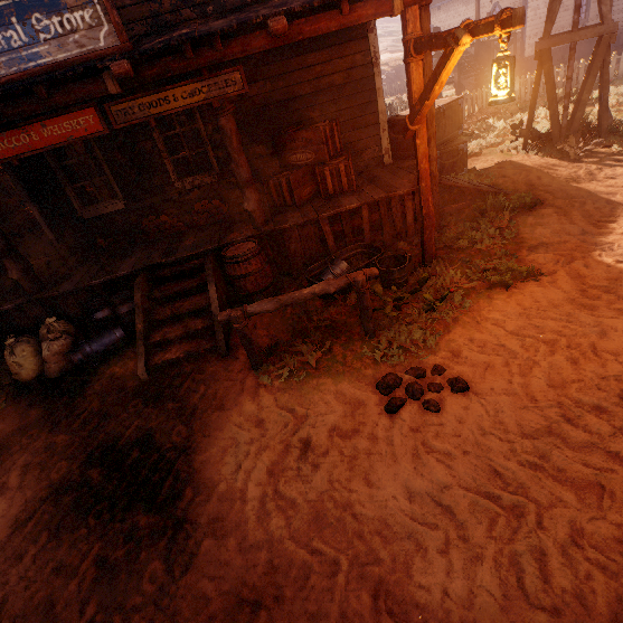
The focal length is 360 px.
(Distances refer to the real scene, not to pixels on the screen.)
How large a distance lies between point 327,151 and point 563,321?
4.41 metres

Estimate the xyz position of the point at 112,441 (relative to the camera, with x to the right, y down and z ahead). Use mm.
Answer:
(-2346, 1516, 4259)

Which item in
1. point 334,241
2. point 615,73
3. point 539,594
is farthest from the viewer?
point 615,73

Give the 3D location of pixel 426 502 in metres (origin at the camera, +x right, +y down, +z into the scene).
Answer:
(0.91, 1.51, 2.93)

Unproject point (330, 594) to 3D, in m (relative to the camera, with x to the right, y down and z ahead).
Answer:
(0.13, 1.95, 2.57)

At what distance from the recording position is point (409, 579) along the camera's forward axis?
254 cm

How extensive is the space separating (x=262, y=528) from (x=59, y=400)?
386 cm

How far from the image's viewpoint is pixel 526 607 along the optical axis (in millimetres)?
2309

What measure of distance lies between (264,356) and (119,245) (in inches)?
171

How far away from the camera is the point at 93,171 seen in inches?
536

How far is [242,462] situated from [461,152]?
8488 mm

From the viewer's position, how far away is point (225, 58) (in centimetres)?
453

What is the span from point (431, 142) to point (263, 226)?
309 centimetres

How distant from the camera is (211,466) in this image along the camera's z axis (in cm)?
364

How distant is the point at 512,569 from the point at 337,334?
2946mm

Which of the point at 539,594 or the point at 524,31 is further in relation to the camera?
the point at 524,31

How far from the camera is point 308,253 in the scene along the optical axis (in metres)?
6.38

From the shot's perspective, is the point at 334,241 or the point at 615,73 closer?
the point at 334,241

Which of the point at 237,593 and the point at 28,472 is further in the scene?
the point at 28,472

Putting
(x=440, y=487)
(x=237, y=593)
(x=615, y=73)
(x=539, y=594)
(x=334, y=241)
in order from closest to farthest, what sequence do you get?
(x=539, y=594)
(x=237, y=593)
(x=440, y=487)
(x=334, y=241)
(x=615, y=73)

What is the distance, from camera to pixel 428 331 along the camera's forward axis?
4.42m

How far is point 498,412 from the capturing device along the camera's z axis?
341 cm

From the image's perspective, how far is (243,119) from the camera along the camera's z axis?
672cm
